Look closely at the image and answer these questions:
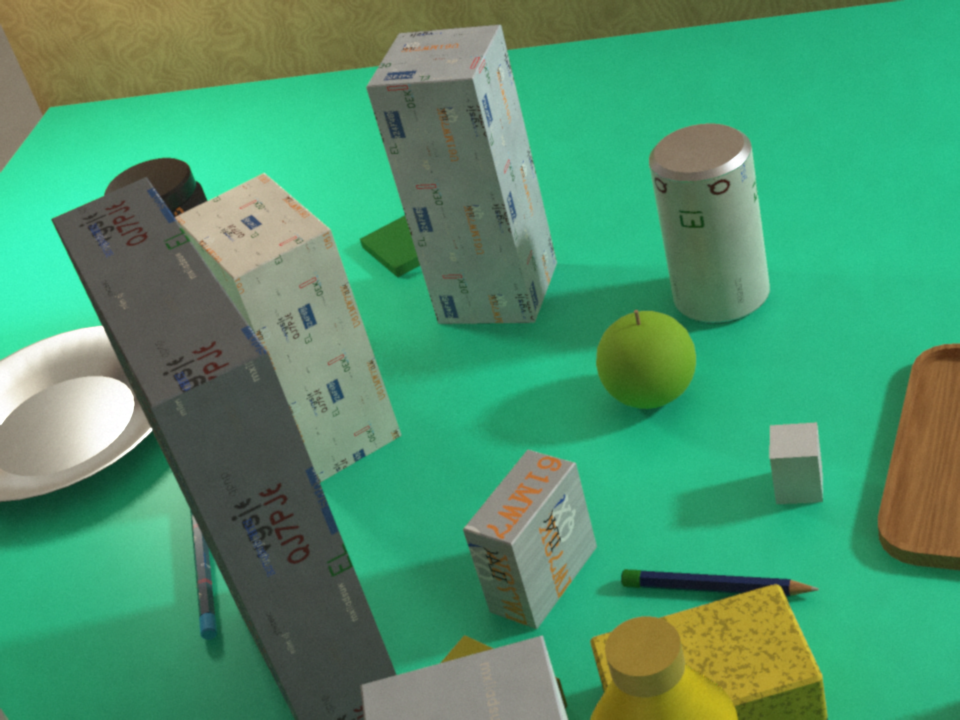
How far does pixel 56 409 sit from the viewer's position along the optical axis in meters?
1.097

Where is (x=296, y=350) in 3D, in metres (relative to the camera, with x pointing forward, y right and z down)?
(0.914, -0.113, -0.006)

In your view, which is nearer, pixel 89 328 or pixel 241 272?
pixel 241 272

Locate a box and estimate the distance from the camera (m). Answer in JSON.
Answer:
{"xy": [298, 316], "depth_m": 0.904}

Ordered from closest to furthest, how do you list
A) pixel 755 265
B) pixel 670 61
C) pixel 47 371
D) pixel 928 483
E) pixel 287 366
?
pixel 928 483 < pixel 287 366 < pixel 755 265 < pixel 47 371 < pixel 670 61

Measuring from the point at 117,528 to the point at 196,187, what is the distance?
0.253 meters

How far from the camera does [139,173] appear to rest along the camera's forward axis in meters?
1.068

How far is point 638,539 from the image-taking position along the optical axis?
2.848ft

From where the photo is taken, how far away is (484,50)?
96.1 cm

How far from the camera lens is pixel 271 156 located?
1336 mm

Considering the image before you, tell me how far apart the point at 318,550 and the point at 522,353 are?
397mm

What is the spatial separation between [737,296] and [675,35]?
1.424 feet

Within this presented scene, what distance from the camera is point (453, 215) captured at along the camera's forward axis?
1010mm

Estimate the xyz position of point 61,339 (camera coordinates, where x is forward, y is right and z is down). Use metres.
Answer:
(1.142, -0.322, -0.016)

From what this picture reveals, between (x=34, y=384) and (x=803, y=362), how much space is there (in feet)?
1.872

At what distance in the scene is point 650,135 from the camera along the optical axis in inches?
47.94

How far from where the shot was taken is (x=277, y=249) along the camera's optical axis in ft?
2.896

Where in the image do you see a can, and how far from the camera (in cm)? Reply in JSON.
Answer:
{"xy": [710, 222], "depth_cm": 95.1}

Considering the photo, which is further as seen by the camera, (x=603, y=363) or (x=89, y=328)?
(x=89, y=328)
